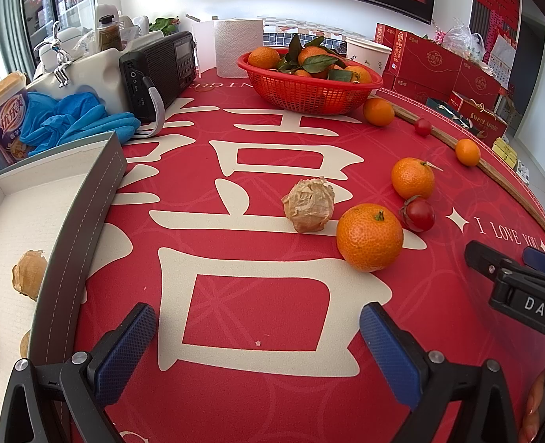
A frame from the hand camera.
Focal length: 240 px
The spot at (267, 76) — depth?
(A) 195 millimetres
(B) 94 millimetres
A
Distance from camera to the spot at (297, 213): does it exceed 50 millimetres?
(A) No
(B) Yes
B
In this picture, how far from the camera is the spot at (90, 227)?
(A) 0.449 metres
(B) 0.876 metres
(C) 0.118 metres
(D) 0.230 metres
C
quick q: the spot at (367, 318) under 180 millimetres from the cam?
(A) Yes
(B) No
A
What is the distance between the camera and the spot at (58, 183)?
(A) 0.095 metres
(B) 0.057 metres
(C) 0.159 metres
C
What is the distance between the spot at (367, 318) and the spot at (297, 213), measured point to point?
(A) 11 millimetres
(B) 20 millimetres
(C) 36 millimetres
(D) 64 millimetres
D
